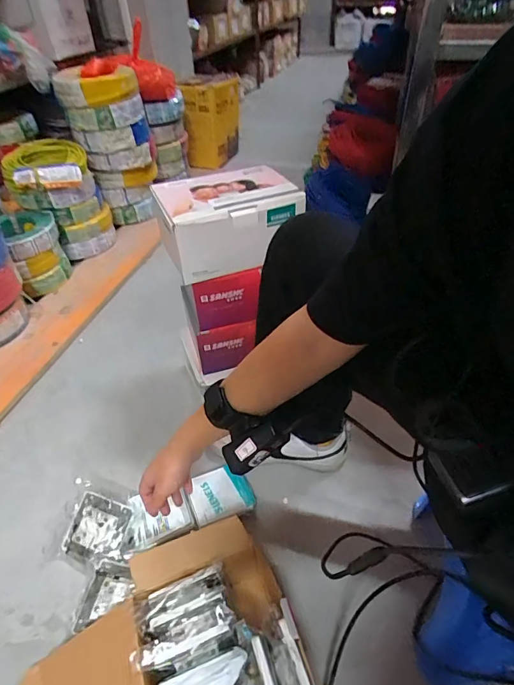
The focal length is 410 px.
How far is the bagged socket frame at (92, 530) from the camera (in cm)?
61.6
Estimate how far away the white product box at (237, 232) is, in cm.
68.0
